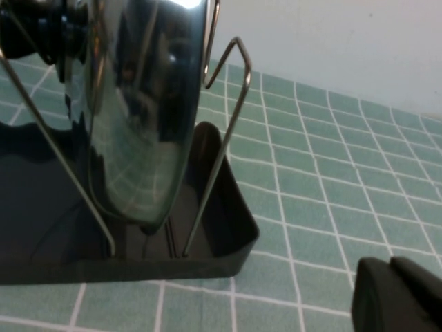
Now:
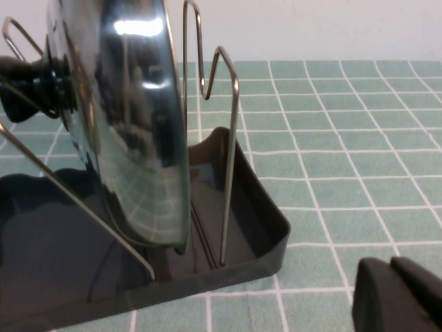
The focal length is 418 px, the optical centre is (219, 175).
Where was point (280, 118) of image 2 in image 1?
[263, 130]
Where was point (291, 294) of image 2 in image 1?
[245, 299]
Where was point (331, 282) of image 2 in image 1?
[285, 296]
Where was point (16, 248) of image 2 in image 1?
out of view
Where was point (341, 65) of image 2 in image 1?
[328, 95]
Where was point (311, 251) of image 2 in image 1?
[271, 262]
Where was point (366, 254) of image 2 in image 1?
[322, 276]
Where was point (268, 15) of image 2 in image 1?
[272, 29]
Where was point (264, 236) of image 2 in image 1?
[229, 237]
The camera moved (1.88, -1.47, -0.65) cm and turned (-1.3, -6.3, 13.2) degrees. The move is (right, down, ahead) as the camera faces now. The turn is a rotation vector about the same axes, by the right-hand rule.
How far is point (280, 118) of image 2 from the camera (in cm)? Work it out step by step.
In image 1: (263, 130)
Lens distortion: small
Corrected for the turn = (263, 130) rotated by (1.3, 6.3, -13.2) degrees = (297, 105)
Shift in x = 297 - 280 = 17 px
Pixels from centre = 297 - 219 = 78 px
Depth = (focal length * move right - pixels from centre * move ahead) / shift = (418 * 1.88 - 78 * (-0.65)) / 17 = (785.84 - (-50.7)) / 17 = 836.54 / 17 = 49.2 cm
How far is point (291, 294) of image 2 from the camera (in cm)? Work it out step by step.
In image 1: (245, 299)
Lens distortion: small
Corrected for the turn = (245, 299) rotated by (1.3, 6.3, -13.2) degrees = (318, 276)
Shift in x = 318 - 291 = 27 px
Pixels from centre = 318 - 219 = 99 px
Depth = (focal length * move right - pixels from centre * move ahead) / shift = (418 * 1.88 - 99 * (-0.65)) / 27 = (785.84 - (-64.35)) / 27 = 850.19 / 27 = 31.5 cm
